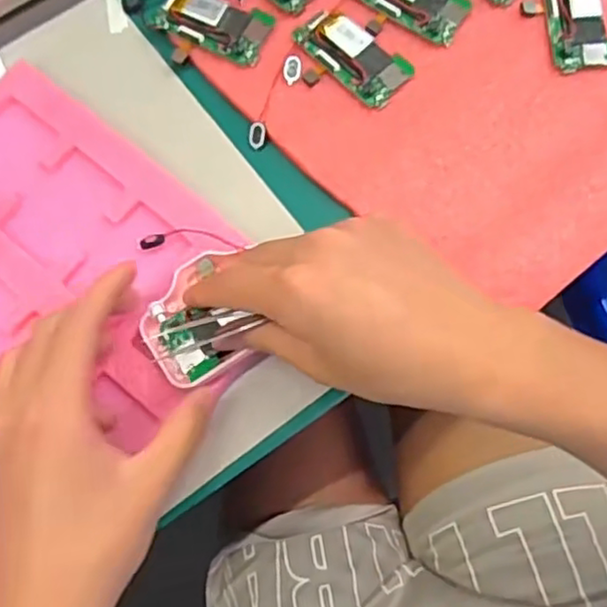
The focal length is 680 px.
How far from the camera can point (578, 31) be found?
42.3cm

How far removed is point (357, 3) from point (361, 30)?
21 mm

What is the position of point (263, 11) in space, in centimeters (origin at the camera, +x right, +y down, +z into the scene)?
(-2.5, -18.0, 43.5)

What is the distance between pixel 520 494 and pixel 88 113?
15.83 inches

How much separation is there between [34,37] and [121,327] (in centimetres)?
20.7

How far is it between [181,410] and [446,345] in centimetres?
13.1

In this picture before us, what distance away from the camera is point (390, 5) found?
434 millimetres

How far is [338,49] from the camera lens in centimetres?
42.2

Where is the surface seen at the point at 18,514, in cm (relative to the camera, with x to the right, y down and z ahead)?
(-12.0, 8.9, 28.0)

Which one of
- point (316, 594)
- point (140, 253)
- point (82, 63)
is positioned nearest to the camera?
point (140, 253)

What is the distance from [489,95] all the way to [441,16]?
0.059 metres

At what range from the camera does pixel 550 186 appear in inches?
15.99

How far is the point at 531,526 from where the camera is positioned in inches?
19.44

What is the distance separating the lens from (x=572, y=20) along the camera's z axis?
42.4 centimetres

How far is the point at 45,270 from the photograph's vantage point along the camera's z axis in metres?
0.390

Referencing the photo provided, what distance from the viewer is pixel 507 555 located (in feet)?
1.611

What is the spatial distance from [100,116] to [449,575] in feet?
1.331

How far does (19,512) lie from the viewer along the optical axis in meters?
0.280

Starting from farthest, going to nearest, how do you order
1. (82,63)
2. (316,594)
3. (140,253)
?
(316,594), (82,63), (140,253)

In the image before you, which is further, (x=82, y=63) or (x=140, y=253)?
(x=82, y=63)

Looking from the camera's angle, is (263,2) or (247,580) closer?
(263,2)

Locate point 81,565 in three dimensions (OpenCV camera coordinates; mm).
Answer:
(-94, 111, 282)

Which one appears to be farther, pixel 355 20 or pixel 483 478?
pixel 483 478
